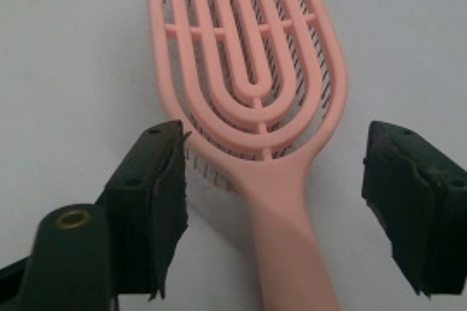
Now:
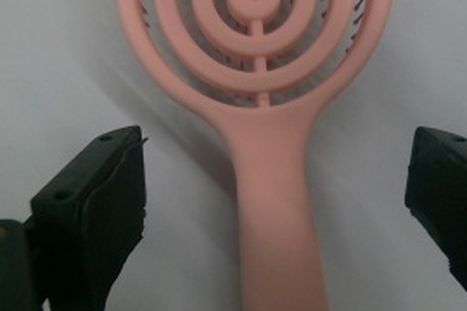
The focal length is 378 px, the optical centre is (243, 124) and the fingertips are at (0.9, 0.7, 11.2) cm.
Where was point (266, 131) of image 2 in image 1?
[272, 176]
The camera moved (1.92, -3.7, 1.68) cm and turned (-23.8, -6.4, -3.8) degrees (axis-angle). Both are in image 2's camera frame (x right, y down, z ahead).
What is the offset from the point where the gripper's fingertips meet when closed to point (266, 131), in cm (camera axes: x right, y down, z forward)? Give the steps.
In image 1: (272, 176)
Lens distortion: small
Without the rotation = (272, 176) rotated by (23.8, 6.4, 3.8) degrees = (319, 19)
Parallax in y = 19 - 131 = -112 px
Pixels from centre = 19 - 124 = -105 px
Depth = (focal length · move down - pixels from centre · move ahead) / parallax = (378 · (-3.7) - (-105) · 1.68) / (-112) = (-1398.6 - (-176.4)) / (-112) = -1222.2 / (-112) = 10.9 cm
Right of the camera = (x - centre x) · depth / focal length = (266 - 243) · 10.9 / 378 = 0.7 cm
Down from the camera = (y - centre y) · depth / focal length = (131 - 124) · 10.9 / 378 = 0.2 cm
Offset = (right, down, depth) - fingertips = (0.7, 0.2, 10.9) - (0.9, 0.7, 11.2) = (-0.2, -0.5, -0.3) cm
If I closed now, would that point be between the fingertips? yes
